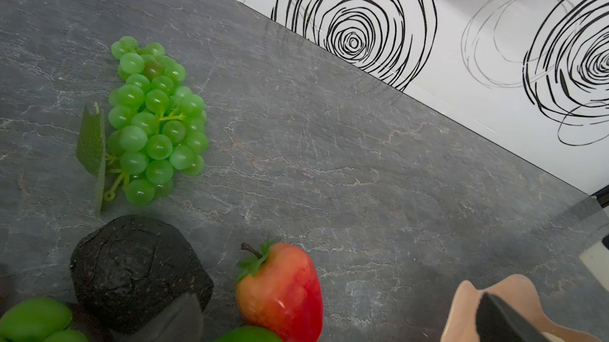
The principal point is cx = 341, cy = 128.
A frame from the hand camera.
1. I need the 3D location of the dark avocado in the camera's coordinate frame (x right, y down, z forward). What is it in m?
(-0.115, 0.074, 0.169)
